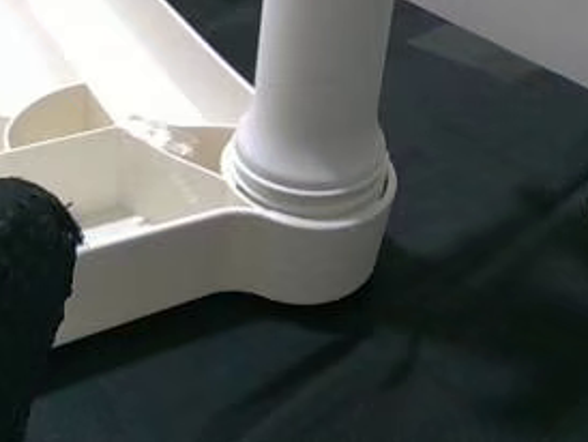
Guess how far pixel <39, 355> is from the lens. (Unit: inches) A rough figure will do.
3 inches
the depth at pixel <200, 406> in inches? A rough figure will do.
12 inches
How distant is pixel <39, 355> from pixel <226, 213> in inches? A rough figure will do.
9 inches
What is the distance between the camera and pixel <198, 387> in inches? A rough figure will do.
12 inches
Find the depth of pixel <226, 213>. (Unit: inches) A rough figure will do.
13 inches
